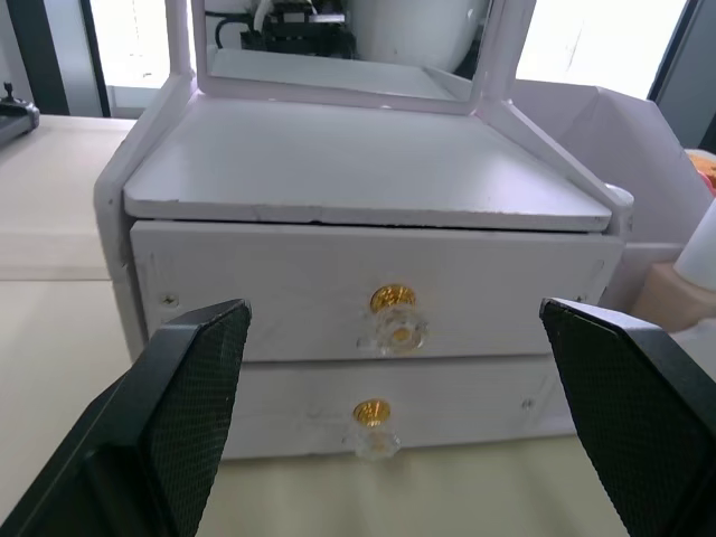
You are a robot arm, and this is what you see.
How far away from the viewer does pixel x=199, y=233 sit? Reply in plain English.
=> It's 11.8 centimetres away.
Work out which of pixel x=370, y=363 and pixel x=229, y=90 is closer to the camera. Reply in plain English.
=> pixel x=370, y=363
Let me know the depth of pixel x=667, y=69. Reply in plain English.
=> It's 103.3 centimetres away.
Of pixel x=369, y=197 and pixel x=659, y=125, which one is farther from the camera? Reply in plain English.
=> That's pixel x=659, y=125.
What's the as-the-crow-flies distance from pixel x=370, y=363 to pixel x=667, y=69? Reply in plain English.
=> approx 125.4 centimetres
depth from camera for pixel x=157, y=152
Reply in plain English.
=> 14.3 centimetres from the camera.
Taking depth into account, what's the distance between pixel x=369, y=197 and pixel x=199, y=233? Reply in plain English.
=> About 4.8 centimetres.
